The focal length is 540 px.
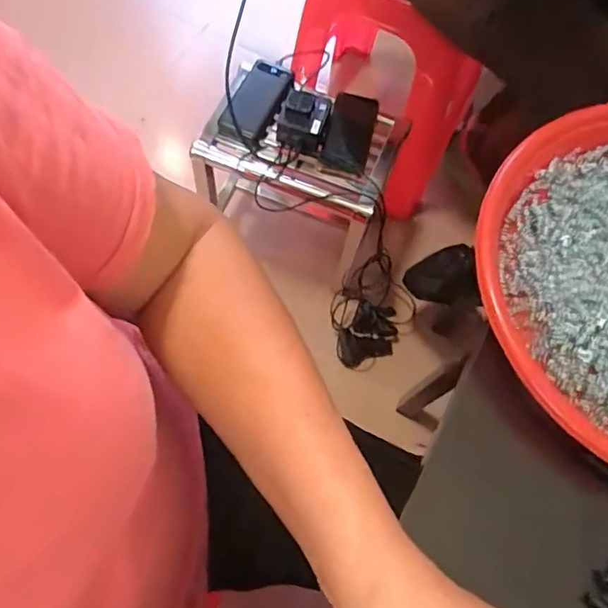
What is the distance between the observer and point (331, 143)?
110.7 cm

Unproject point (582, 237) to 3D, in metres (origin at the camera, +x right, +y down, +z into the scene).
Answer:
(0.164, -0.039, 0.332)

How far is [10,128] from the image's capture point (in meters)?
0.202

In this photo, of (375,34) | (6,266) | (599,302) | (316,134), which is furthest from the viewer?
(375,34)

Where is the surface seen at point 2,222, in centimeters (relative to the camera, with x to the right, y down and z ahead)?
(-11.1, -3.0, 19.4)

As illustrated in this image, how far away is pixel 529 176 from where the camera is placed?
0.357 meters

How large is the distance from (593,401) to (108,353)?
10.02 inches

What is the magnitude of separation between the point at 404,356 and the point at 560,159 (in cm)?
76.5

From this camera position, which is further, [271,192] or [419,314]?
[419,314]

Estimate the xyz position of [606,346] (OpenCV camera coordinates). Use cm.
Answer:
(16.4, 2.3, 30.6)

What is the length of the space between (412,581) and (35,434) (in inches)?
6.24

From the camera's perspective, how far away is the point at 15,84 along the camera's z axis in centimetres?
21.3

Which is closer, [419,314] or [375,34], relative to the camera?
[419,314]

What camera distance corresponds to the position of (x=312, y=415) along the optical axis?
0.269m

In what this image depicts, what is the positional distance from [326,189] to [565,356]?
23.99 inches

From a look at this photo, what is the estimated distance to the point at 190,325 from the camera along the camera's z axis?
0.319 meters

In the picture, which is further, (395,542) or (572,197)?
(572,197)

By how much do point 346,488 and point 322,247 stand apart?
984 millimetres

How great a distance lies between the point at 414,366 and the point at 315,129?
504 mm

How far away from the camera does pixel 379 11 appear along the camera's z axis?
0.843m

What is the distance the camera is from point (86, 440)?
216 millimetres

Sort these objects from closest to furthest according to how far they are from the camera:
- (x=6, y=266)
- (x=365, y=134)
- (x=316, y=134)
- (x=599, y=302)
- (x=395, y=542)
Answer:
(x=6, y=266) < (x=395, y=542) < (x=599, y=302) < (x=316, y=134) < (x=365, y=134)

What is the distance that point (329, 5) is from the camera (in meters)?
0.894
